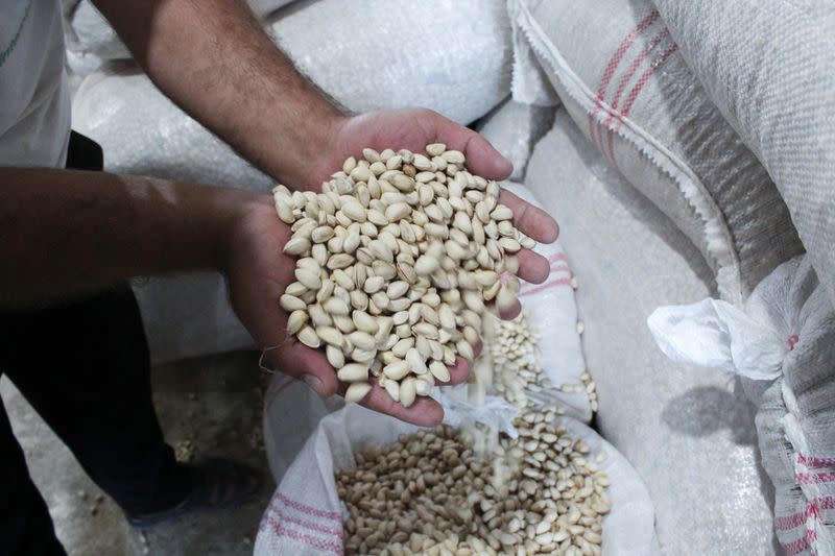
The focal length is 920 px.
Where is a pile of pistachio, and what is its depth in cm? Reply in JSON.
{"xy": [399, 267], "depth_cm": 64.1}
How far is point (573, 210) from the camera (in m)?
0.876
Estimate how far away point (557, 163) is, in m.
0.912
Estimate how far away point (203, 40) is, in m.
0.724
